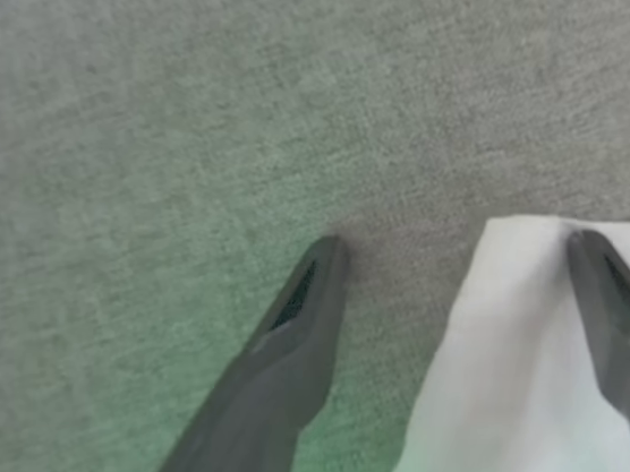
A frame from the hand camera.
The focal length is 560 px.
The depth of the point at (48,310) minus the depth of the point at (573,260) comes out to 3.0 centimeters.
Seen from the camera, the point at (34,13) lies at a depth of 11.3 centimeters.
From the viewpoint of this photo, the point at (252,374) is 7.7 centimeters away.
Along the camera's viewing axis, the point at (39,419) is 12.6 centimeters out.
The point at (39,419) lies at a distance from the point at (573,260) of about 10.6 centimeters.
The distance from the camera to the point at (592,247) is 8.5 centimeters.
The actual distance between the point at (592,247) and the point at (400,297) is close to 3.6 centimeters.
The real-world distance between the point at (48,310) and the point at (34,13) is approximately 5.6 centimeters.
